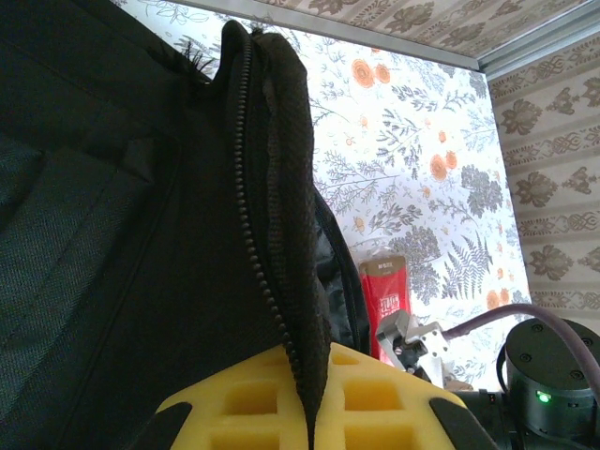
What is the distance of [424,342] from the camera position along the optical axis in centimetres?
28.2

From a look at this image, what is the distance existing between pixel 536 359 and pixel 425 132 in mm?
378

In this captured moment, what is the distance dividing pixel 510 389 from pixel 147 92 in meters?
0.333

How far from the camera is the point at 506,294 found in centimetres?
61.3

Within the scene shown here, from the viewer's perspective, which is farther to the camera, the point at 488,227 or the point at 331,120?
the point at 488,227

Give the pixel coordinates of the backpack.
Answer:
(112, 234)

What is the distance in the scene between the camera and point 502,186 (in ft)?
2.144

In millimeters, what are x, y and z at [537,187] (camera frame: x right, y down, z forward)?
(442, -71, 683)

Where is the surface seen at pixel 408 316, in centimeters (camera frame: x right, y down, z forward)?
(8.7, 7.5, 30.2)

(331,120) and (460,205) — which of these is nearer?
(331,120)

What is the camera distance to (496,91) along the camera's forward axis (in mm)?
718

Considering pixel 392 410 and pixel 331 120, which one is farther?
pixel 331 120

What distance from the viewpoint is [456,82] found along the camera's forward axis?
0.605 meters

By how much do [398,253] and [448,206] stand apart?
14.0 cm

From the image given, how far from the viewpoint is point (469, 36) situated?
60.0cm

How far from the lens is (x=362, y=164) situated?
447 mm

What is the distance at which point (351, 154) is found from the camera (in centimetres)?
43.9

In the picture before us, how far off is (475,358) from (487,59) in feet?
1.790
